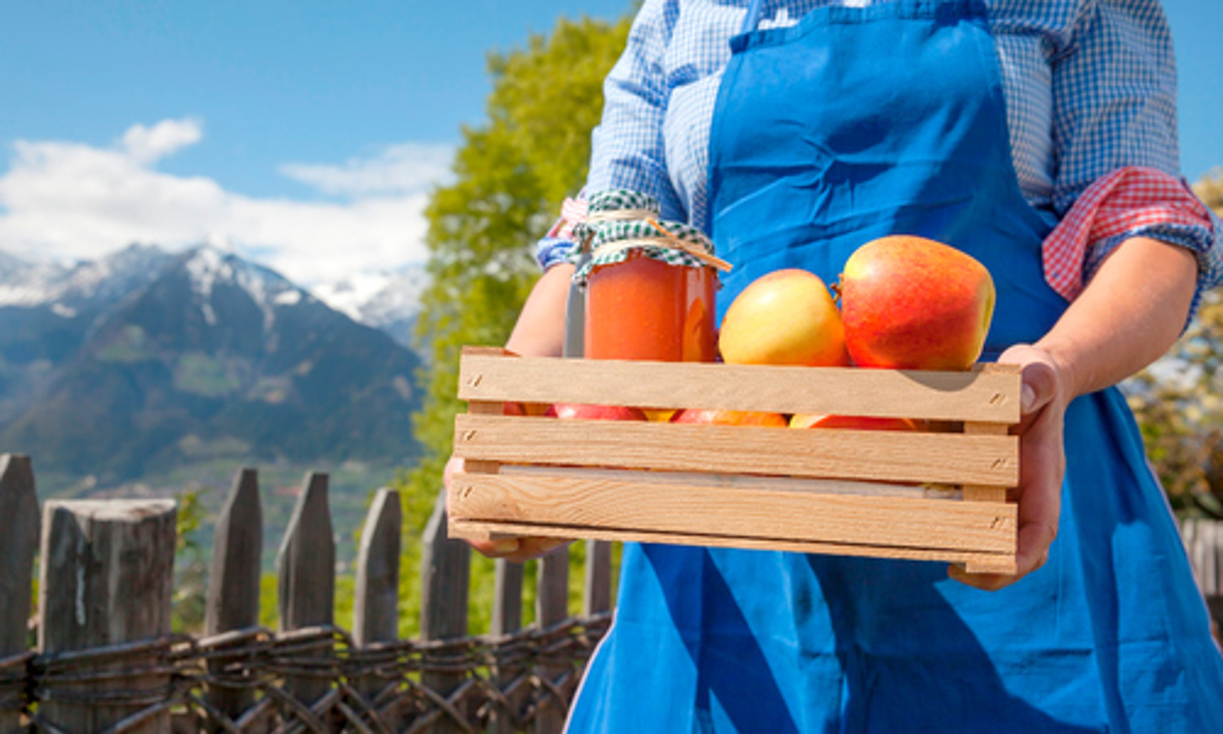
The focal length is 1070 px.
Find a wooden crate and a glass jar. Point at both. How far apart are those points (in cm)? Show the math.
Wooden crate: pixel (742, 461), depth ≈ 56.7 cm
Glass jar: pixel (646, 285), depth ≈ 64.6 cm
Gap in the image plane ≈ 11.0 cm
Depth gap = 64.6 - 56.7 = 7.9 cm
Straight-line distance = √(gap in the image plane² + depth gap²) = √(11.0² + 7.9²) = 13.5 cm
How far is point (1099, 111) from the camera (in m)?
0.773
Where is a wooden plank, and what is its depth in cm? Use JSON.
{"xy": [747, 387], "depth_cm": 57.3}
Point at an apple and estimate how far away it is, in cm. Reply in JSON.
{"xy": [916, 304], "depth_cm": 57.0}
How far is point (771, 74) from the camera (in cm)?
78.9
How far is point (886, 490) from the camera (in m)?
0.564
